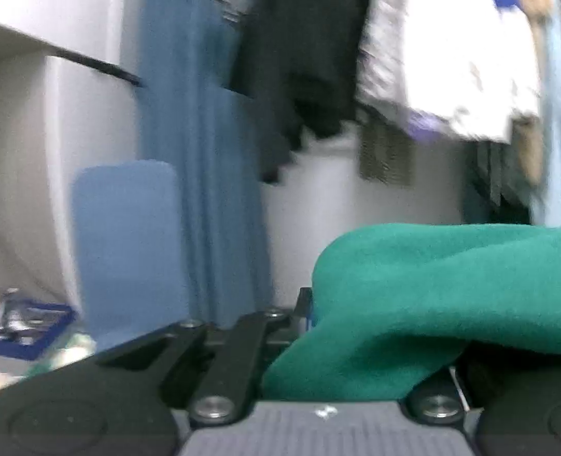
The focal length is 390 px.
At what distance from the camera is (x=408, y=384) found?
7.0 centimetres

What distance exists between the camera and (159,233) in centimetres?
107.1

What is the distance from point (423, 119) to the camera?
102.8 centimetres

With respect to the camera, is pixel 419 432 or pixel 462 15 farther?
pixel 462 15

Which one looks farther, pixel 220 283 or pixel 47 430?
pixel 220 283

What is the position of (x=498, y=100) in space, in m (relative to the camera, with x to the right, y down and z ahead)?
(0.650, -0.385, 0.982)

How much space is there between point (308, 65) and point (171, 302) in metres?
0.79

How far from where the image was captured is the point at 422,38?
38.49 inches

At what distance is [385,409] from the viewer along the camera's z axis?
0.197 ft

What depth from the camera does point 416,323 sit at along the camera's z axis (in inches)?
2.69

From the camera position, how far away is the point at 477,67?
3.176 feet

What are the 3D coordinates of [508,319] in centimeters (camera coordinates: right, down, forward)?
(4.3, 1.8, 6.3)

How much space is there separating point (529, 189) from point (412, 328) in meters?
1.48

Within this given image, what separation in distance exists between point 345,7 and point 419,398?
115.8 centimetres

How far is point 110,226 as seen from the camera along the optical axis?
1.08 meters

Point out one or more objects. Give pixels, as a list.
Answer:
- blue curtain [202, 132]

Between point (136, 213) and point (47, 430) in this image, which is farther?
point (136, 213)

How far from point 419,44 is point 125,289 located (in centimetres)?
114.5
